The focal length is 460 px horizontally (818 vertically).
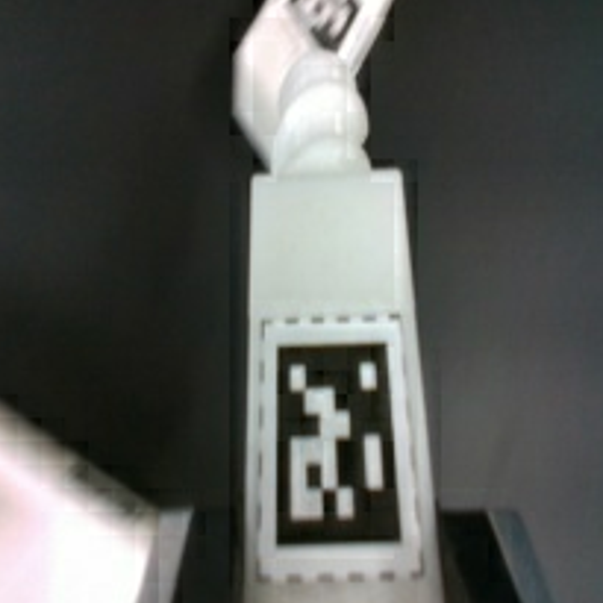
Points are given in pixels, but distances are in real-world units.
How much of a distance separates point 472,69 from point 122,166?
15.4cm

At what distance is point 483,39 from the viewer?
8.44 inches

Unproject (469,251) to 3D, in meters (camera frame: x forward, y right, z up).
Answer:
(0.205, 0.074, 0.012)

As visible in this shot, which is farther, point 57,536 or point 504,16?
point 504,16

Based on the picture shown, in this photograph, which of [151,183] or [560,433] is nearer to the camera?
[151,183]

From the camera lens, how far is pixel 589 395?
0.693 feet

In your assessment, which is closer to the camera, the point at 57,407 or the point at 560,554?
the point at 57,407

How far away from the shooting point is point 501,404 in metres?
0.20

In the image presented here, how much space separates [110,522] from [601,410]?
0.21 m

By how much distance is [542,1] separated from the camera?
0.728 ft

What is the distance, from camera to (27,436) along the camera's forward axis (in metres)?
0.17

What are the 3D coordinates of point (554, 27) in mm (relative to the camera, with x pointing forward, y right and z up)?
(222, 121, 74)

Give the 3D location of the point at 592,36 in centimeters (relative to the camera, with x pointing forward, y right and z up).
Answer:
(22.6, 14.2, 7.3)

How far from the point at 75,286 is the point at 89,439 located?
0.03 m

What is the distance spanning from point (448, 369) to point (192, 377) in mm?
107

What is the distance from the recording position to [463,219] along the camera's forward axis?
206 mm

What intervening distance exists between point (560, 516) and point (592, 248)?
0.07 metres

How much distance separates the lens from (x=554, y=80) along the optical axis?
22.0 cm

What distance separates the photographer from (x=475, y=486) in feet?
0.65

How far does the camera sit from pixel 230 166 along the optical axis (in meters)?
0.19

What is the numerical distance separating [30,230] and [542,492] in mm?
217
